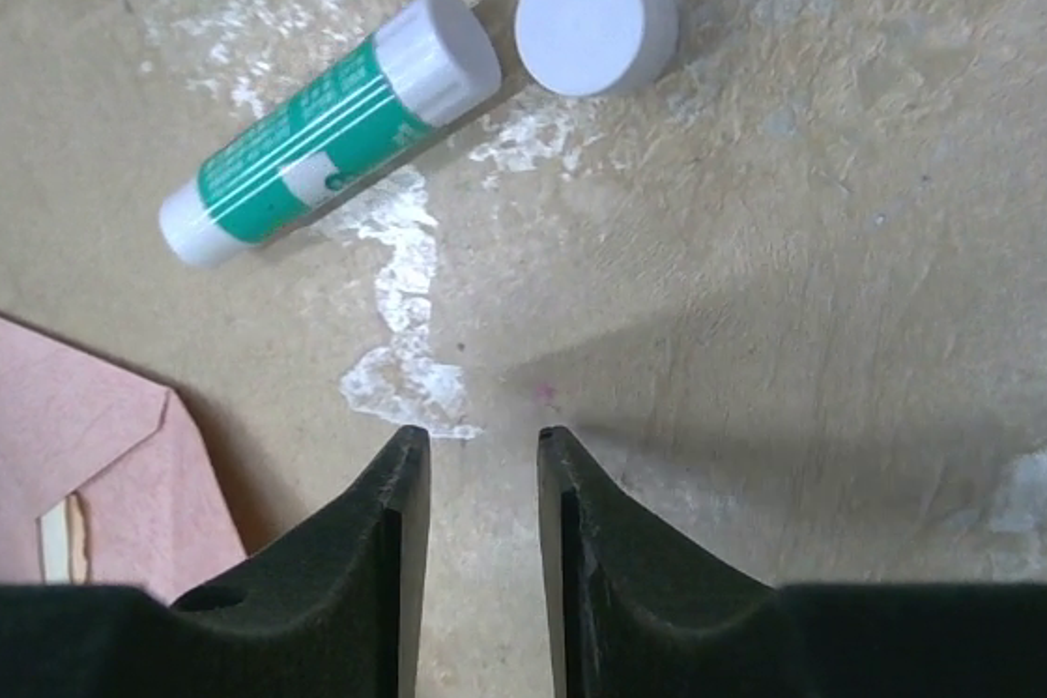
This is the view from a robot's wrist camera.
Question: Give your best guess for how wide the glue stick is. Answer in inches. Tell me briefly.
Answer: Maybe 0.7 inches.

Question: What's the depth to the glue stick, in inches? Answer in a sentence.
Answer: Its depth is about 5.0 inches.

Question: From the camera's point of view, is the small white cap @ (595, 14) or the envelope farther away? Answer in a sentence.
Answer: The envelope is the farther one.

